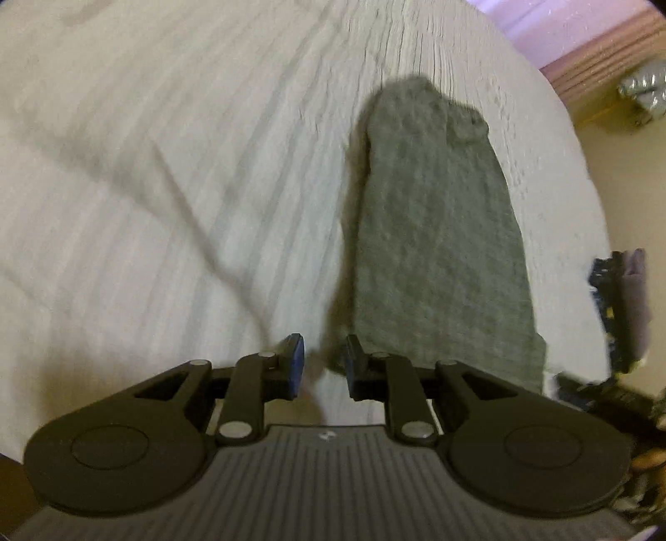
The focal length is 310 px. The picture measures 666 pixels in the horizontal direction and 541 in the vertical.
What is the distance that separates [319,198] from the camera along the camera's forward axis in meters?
0.22

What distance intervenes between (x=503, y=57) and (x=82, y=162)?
1076mm

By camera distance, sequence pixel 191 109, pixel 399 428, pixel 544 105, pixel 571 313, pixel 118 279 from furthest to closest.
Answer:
pixel 544 105, pixel 571 313, pixel 191 109, pixel 118 279, pixel 399 428

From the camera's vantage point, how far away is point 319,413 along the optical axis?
0.18 m

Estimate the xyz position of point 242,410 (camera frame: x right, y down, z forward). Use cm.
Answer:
(-2.2, 3.3, 6.9)

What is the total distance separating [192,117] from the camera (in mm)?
181

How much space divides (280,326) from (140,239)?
9.8 centimetres

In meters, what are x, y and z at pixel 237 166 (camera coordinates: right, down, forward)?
(-0.063, -0.074, 0.193)

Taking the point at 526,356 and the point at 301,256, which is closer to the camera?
the point at 301,256

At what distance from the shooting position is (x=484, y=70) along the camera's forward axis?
0.53 metres

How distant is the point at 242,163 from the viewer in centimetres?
19.5

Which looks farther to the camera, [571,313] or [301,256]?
[571,313]

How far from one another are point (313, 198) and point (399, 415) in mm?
178

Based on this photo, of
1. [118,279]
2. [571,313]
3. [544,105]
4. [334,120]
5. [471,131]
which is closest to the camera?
[118,279]

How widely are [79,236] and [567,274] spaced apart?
2.287 feet

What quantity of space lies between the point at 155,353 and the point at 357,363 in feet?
0.35

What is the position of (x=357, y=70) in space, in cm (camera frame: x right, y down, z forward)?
(3.0, -23.2, 29.3)

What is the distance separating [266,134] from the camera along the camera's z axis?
0.690 ft

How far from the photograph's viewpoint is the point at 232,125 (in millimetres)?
197

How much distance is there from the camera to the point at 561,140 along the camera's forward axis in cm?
74.6

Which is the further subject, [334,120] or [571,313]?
[571,313]

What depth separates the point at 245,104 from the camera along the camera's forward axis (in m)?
0.21

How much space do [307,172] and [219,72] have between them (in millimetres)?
118
